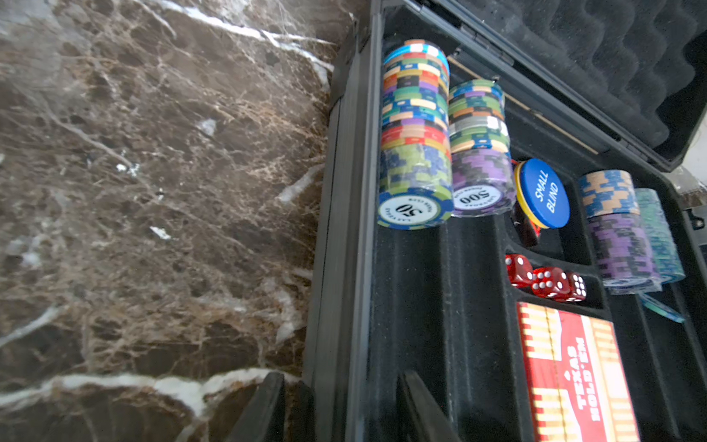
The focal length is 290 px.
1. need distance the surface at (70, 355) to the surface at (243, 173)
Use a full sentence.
The distance from the surface at (70, 355) to the surface at (243, 173) is 0.085m.
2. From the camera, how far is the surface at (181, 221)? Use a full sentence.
The depth of the surface at (181, 221) is 0.112m.
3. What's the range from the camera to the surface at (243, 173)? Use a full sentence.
In this image, the depth of the surface at (243, 173) is roughly 0.131m.
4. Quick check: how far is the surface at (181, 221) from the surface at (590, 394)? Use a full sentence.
The surface at (181, 221) and the surface at (590, 394) sit about 0.223m from each other.
